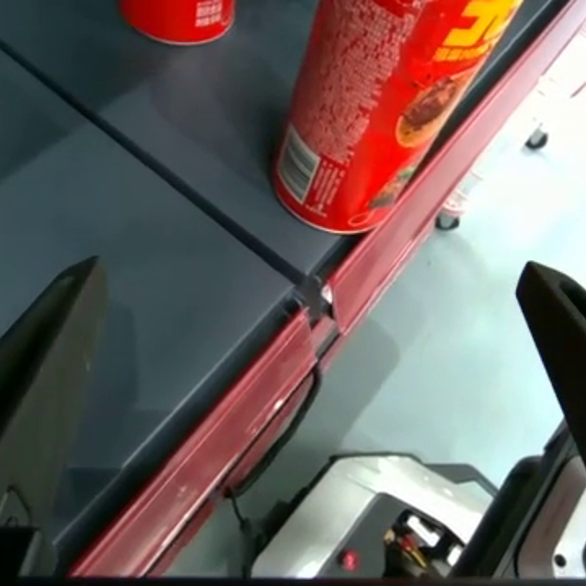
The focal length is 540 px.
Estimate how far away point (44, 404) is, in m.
0.091
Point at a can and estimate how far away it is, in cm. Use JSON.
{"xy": [397, 51], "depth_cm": 17.8}
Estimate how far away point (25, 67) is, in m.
0.281
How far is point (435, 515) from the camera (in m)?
0.964
